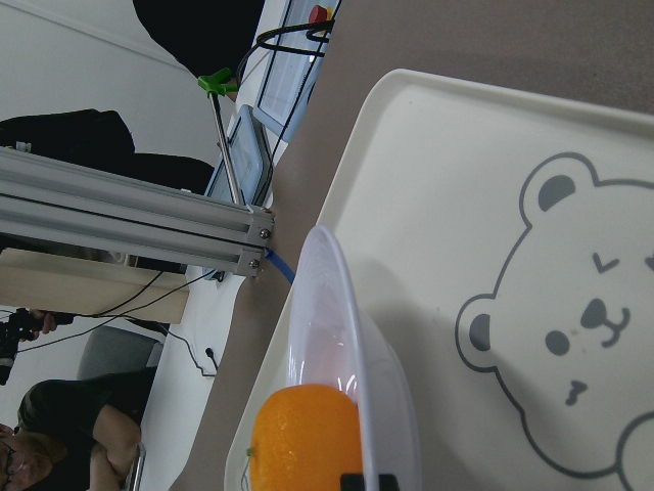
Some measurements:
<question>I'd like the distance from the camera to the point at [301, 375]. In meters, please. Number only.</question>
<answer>0.318</answer>
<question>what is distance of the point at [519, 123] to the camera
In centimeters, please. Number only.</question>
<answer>22.4</answer>
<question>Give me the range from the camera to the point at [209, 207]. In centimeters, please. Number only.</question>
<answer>43.1</answer>
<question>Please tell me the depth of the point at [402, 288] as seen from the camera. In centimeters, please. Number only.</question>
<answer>27.5</answer>
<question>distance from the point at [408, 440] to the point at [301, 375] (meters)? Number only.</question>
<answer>0.156</answer>
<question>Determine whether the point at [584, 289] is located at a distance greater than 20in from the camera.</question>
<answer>No</answer>
